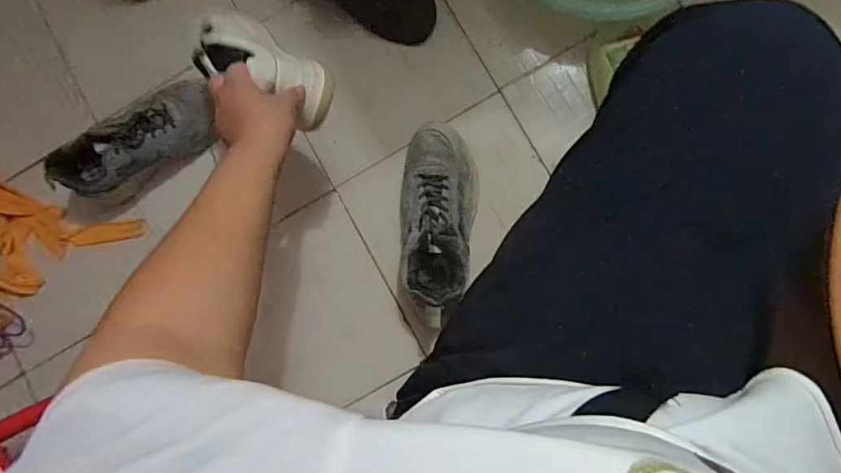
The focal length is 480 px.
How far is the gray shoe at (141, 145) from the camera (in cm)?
74.3
